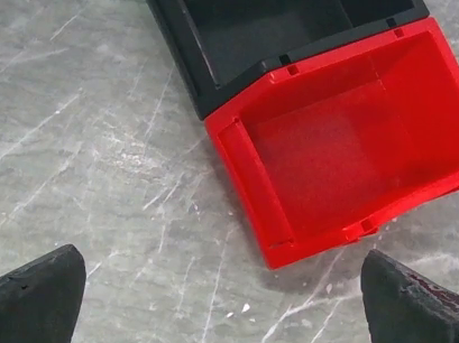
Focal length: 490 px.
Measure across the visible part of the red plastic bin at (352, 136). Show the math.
True size: about 11.8 cm
Opposite edges: (317, 56), (390, 219)
Size in pixels = sqrt((390 - 317)^2 + (219 - 56)^2) = 179 px
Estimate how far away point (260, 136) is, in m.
0.390
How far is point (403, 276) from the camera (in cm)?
11.3
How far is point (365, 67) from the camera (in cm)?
37.2
